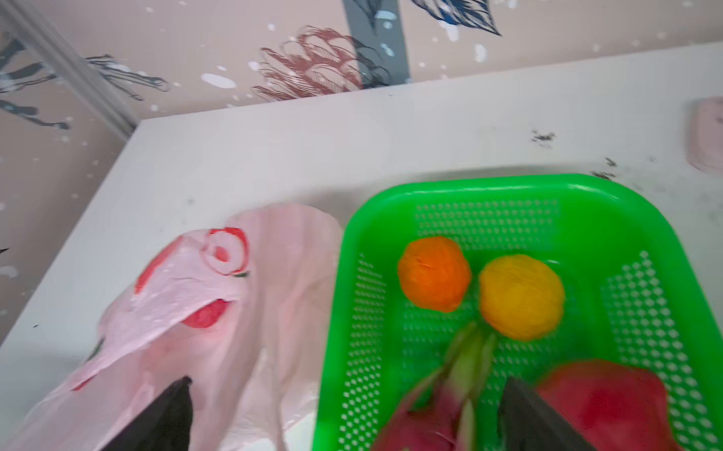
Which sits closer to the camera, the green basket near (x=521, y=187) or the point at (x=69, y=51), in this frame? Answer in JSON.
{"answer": "green basket near (x=521, y=187)"}
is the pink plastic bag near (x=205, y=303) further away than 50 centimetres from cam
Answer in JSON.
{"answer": false}
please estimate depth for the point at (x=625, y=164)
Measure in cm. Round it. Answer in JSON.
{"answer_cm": 41}
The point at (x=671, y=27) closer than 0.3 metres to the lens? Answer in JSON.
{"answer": false}
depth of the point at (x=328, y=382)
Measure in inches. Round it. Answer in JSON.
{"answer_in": 11}
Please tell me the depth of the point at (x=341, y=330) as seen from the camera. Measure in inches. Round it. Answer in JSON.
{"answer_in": 12}
